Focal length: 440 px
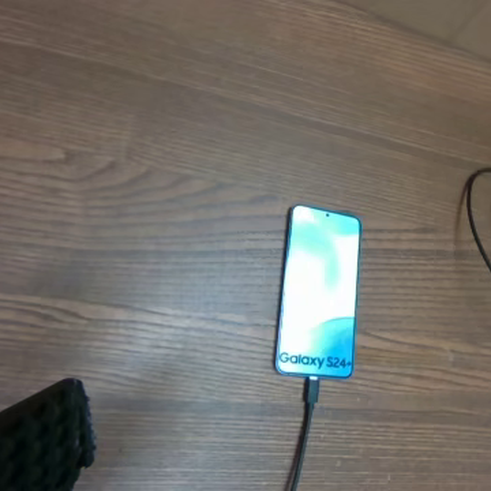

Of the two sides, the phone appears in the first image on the right.
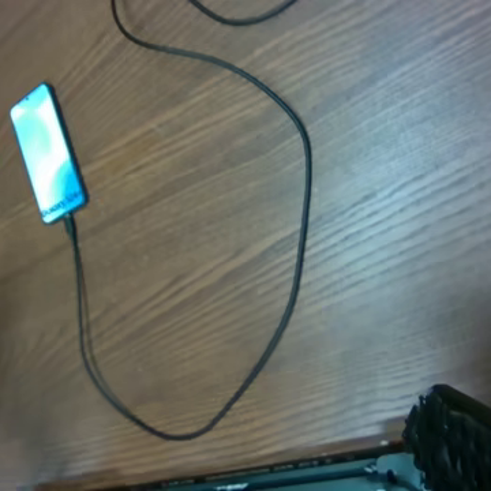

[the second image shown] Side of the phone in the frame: left.
